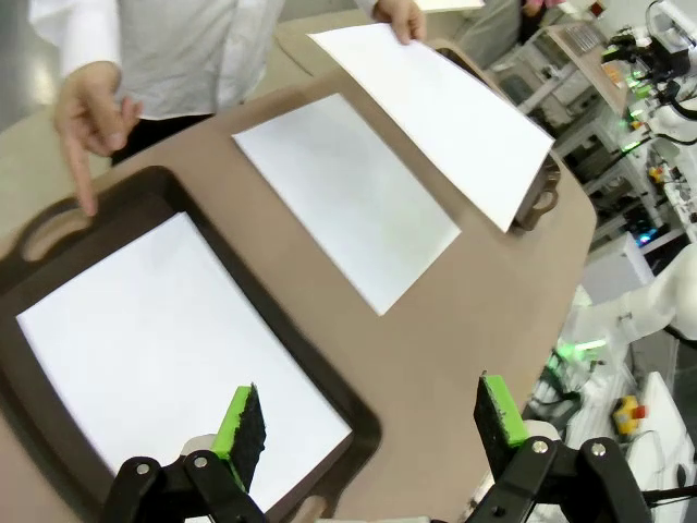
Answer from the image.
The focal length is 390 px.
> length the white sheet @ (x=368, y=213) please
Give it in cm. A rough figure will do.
It measures roughly 29cm.
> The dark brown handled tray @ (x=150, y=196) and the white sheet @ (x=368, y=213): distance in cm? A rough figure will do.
My estimate is 28cm.
